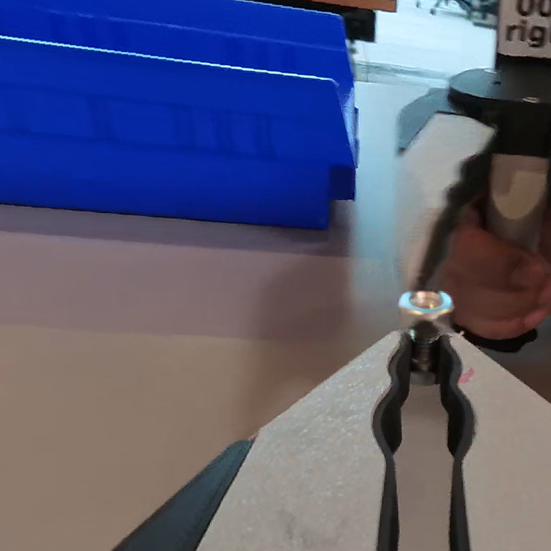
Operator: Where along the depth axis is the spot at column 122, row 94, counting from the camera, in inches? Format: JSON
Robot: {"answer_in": 15.0}
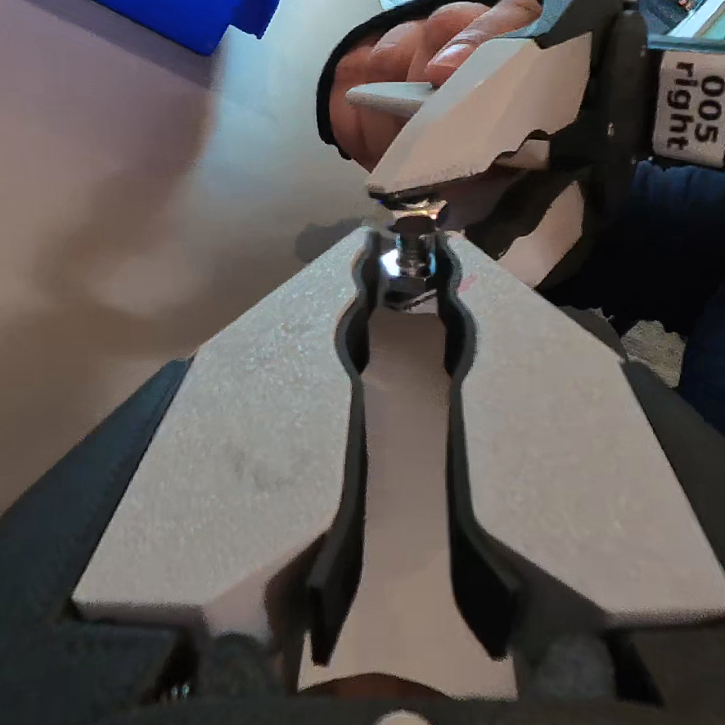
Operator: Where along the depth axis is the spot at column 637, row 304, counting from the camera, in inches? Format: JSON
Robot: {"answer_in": 18.1}
